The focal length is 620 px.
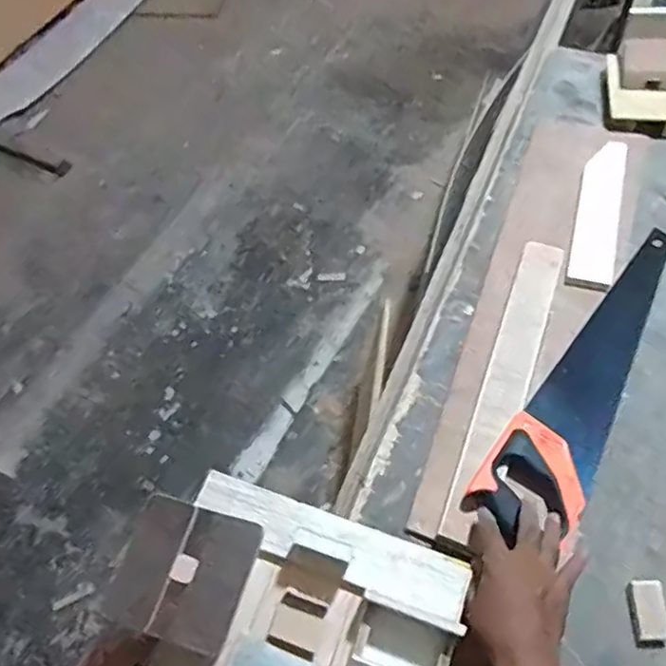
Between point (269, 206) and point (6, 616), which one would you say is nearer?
point (6, 616)

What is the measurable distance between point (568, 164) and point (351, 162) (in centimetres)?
138.8

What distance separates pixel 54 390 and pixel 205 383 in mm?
454

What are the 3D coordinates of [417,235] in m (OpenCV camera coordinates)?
(0.284, -0.330, 2.055)

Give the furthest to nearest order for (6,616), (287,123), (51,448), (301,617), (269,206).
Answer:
(287,123) → (269,206) → (51,448) → (6,616) → (301,617)

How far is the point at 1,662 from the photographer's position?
1.510 meters

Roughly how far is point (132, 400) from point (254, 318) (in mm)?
430

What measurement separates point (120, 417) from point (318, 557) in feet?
4.415

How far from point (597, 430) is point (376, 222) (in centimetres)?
146.0

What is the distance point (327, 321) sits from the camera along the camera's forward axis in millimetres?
1884

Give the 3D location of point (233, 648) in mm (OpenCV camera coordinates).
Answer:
(-90, 285, 575)

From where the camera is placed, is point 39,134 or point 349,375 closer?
point 349,375

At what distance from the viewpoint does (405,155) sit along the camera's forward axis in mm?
2260

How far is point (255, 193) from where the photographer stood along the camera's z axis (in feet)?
7.318

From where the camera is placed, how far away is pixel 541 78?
1105 mm

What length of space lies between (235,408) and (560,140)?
3.780 feet

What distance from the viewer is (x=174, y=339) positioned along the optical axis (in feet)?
6.372

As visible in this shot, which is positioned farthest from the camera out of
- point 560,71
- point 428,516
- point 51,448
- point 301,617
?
point 51,448

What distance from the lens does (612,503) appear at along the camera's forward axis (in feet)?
2.310

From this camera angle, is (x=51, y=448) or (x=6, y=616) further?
(x=51, y=448)

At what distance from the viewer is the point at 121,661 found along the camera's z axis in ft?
1.870

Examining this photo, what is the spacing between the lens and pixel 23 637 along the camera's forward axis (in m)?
1.534

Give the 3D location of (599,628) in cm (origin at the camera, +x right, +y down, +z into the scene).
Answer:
(27.6, 30.5, 64.6)
